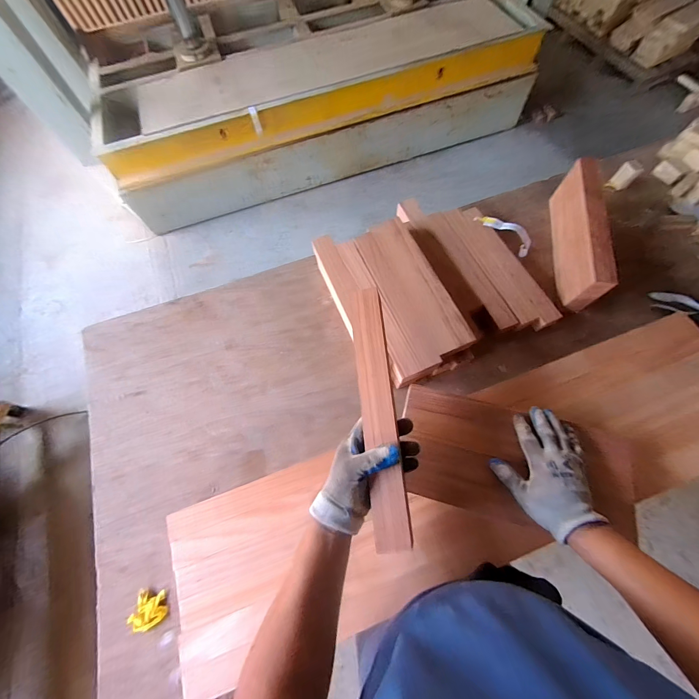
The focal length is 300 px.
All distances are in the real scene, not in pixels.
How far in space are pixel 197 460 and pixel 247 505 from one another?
184 mm

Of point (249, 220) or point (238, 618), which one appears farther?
point (249, 220)

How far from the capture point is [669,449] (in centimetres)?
55.0

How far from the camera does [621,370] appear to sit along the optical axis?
56.7 cm

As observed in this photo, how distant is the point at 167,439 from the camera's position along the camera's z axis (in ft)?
2.247

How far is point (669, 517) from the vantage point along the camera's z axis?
114.2 centimetres

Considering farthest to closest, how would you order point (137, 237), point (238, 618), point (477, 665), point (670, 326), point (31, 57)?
point (137, 237) > point (31, 57) > point (670, 326) > point (238, 618) > point (477, 665)

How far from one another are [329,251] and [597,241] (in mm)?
604

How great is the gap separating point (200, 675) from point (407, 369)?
59.6 cm

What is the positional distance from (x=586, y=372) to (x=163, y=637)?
93.0cm

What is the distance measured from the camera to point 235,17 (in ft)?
5.947

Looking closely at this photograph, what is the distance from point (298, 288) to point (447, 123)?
159.5 cm

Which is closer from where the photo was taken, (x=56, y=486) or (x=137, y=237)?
(x=56, y=486)

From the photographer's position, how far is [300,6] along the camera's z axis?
1.857m

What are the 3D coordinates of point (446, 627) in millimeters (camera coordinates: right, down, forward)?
(100, 288, 315)

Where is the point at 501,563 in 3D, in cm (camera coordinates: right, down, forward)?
(24.0, 33.8, 48.1)

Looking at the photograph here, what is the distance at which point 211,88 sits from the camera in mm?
1454

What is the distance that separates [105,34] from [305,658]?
9.436 feet

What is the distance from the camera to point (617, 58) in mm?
1789

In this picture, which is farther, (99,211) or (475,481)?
(99,211)

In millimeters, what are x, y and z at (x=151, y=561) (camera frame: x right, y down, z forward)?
(-388, 415, 596)

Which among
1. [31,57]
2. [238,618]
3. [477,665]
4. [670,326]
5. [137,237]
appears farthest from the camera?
[137,237]

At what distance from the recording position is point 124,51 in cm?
177.1
